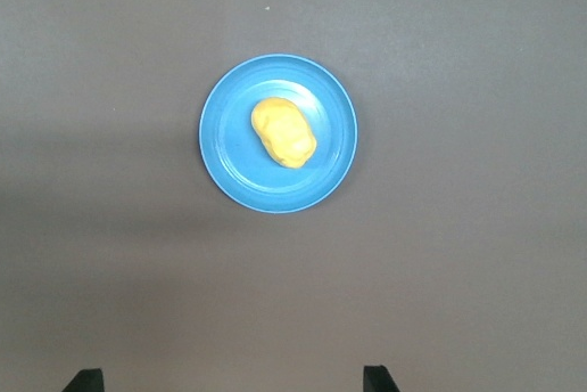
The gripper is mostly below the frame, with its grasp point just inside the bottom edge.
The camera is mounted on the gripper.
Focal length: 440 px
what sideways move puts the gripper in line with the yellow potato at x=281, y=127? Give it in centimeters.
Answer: Best guess: 3.6cm to the right.
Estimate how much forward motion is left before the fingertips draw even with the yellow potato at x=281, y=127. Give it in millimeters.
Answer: It's 368mm.
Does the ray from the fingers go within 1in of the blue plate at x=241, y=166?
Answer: no
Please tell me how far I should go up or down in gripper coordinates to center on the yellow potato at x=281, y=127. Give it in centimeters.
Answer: Shift 11.9cm up.
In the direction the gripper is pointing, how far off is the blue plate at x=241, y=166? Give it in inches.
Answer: Estimated 16.6in.
